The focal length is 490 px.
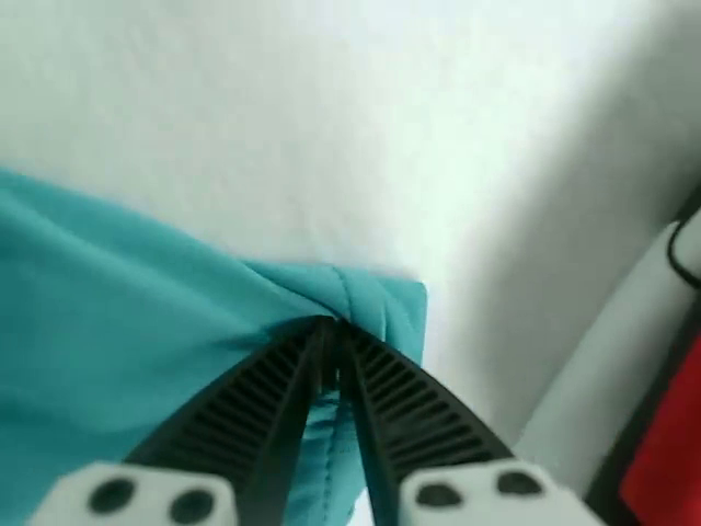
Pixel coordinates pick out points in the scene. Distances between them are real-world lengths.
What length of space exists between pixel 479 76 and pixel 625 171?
4.3cm

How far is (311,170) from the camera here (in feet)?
0.384

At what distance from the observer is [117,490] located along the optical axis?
0.239ft

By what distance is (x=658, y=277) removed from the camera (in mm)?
110

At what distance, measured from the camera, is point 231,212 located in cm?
11.8

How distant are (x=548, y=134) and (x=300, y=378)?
81 millimetres

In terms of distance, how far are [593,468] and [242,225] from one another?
9.7 cm

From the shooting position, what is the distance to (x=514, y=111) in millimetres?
116

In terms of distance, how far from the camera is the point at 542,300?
127 millimetres

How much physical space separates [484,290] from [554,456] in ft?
0.139

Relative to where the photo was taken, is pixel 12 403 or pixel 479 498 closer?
pixel 479 498

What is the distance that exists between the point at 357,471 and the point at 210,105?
0.098 metres

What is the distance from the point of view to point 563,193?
12.1cm

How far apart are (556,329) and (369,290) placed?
5.0 centimetres

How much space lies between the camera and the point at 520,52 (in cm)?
11.4

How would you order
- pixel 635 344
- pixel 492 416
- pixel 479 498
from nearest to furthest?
1. pixel 479 498
2. pixel 635 344
3. pixel 492 416

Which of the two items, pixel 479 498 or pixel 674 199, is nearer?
pixel 479 498

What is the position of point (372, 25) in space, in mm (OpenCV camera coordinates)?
(3, -53, 111)

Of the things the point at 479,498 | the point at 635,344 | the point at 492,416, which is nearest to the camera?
the point at 479,498

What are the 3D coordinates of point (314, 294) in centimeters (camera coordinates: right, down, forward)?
(-1.1, 0.8, 12.1)

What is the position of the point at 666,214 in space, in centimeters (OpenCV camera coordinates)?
(7.6, -1.2, 12.3)

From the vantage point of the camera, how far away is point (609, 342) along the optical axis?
0.115m

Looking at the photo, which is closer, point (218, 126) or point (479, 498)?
point (479, 498)
